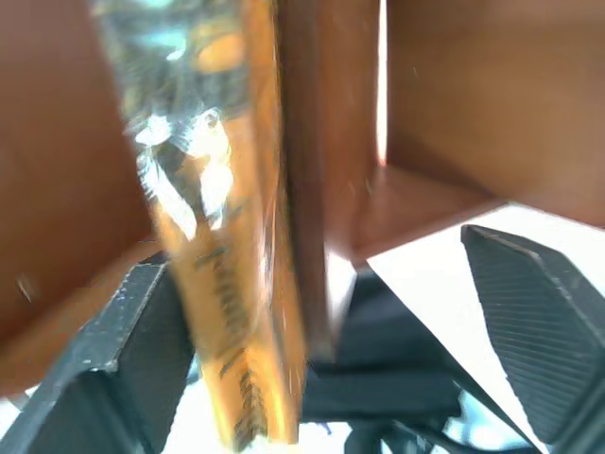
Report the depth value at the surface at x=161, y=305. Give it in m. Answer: 0.067
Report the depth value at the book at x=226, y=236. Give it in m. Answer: 0.065
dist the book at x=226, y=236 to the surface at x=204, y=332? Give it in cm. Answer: 2.2
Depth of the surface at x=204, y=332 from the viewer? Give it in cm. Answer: 7.3
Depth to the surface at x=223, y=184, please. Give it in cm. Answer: 6.2
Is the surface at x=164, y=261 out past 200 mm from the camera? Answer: no
